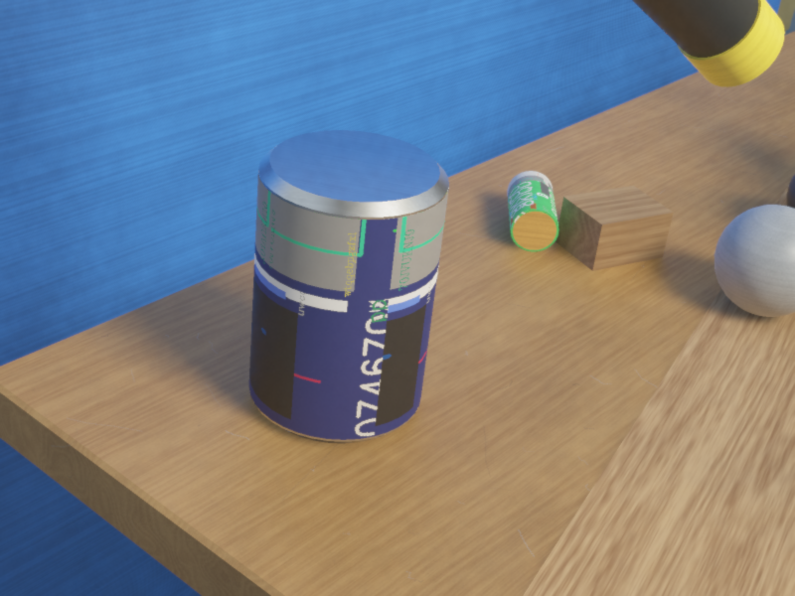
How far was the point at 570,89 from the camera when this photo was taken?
1.047 metres

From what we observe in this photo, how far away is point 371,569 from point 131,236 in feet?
1.132

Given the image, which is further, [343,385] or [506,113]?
[506,113]

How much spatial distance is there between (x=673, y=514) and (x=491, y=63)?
53.5 cm

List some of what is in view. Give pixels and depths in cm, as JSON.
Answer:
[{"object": "block", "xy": [613, 227], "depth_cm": 63.1}, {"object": "can", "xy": [344, 283], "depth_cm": 44.6}]

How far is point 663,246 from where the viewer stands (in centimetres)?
65.7

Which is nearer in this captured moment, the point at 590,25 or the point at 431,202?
the point at 431,202

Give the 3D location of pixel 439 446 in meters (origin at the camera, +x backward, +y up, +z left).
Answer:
(-0.494, -0.061, -0.017)

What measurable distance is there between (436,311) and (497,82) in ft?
1.341

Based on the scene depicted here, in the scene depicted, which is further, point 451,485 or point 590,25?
point 590,25

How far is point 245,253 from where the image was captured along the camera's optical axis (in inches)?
31.37

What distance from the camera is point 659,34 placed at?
1135 millimetres

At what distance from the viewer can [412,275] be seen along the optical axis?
1.496 ft

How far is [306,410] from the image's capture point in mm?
478

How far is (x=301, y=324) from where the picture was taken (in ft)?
1.506

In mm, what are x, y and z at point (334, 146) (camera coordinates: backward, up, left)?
(-474, 60, 25)

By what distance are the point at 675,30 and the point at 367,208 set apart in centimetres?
12.6

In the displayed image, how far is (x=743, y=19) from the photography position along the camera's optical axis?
1.222ft
